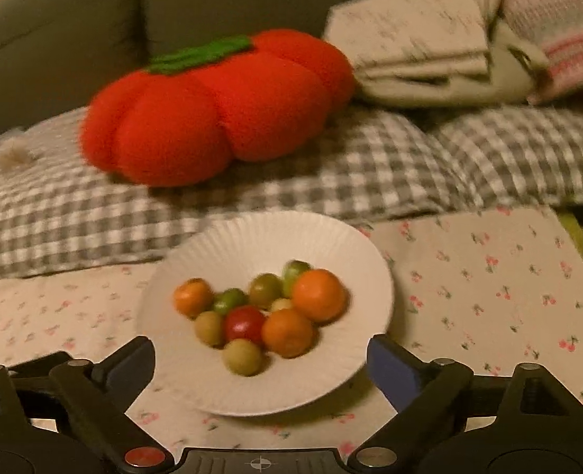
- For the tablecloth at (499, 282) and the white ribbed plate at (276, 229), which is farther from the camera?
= white ribbed plate
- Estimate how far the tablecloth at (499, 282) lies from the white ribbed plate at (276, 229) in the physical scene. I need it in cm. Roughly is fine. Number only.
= 22
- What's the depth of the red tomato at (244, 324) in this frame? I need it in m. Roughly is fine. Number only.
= 0.30
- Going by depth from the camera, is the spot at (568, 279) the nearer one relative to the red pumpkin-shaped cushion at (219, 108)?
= Yes
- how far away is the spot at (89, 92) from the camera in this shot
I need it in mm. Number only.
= 813
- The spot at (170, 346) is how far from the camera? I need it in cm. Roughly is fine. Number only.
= 30
